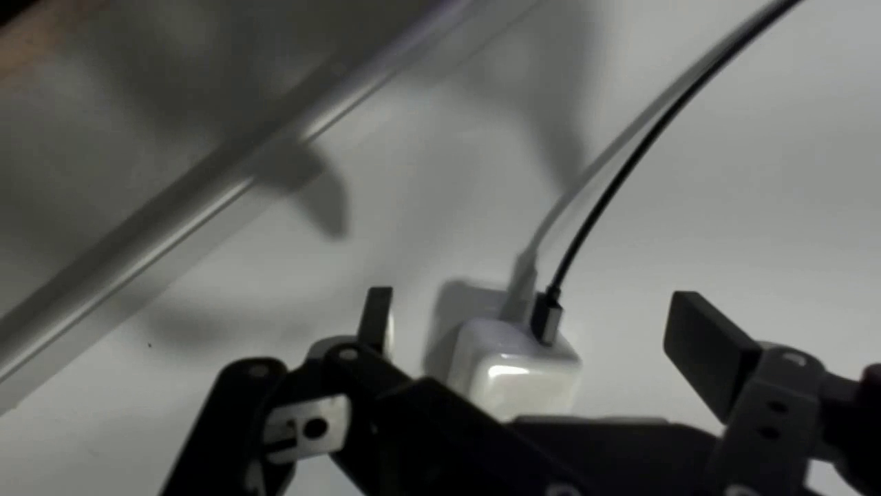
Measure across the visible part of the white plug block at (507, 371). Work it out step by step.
True size ≈ 4.9 cm
Edge pixels: (452, 357), (576, 389)
Apparent size = √((576 − 452)² + (389 − 357)²) = 128 px
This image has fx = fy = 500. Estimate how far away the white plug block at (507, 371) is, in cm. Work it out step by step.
Depth = focal length × true size ÷ apparent size = 500 × 4.9 ÷ 128 = 19.1 cm
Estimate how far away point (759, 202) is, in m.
0.215
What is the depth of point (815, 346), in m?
0.249
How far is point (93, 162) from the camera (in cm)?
17.4
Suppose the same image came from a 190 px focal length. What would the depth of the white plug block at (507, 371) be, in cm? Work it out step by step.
Depth = focal length × true size ÷ apparent size = 190 × 4.9 ÷ 128 = 7.3 cm
